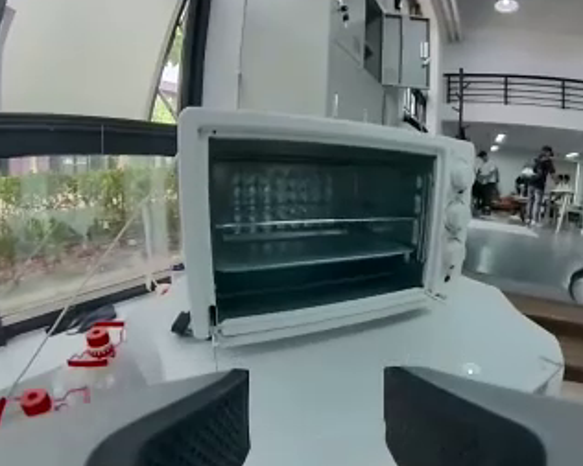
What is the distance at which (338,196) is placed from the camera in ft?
1.926

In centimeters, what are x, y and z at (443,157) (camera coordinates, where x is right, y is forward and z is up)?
(22.0, 36.1, 11.2)

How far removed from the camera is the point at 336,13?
82.2 centimetres

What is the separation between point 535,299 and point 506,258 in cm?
87.2

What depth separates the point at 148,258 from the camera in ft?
4.454

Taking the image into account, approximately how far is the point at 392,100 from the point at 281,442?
1599 millimetres

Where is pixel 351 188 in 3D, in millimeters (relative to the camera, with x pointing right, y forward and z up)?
(126, 573, 95)

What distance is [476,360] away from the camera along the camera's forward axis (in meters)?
0.255

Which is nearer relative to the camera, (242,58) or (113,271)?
(242,58)

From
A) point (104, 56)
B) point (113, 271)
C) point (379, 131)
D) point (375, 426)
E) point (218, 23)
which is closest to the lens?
point (375, 426)

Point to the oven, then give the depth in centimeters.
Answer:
(320,221), 58.9 centimeters

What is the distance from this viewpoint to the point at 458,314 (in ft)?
1.244

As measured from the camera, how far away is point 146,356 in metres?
0.323

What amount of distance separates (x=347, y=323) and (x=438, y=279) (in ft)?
0.595

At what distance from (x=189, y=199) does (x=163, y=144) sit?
3.397 feet

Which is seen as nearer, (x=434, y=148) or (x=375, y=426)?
(x=375, y=426)

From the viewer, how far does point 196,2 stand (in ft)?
3.539

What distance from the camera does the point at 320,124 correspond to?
29.5 centimetres
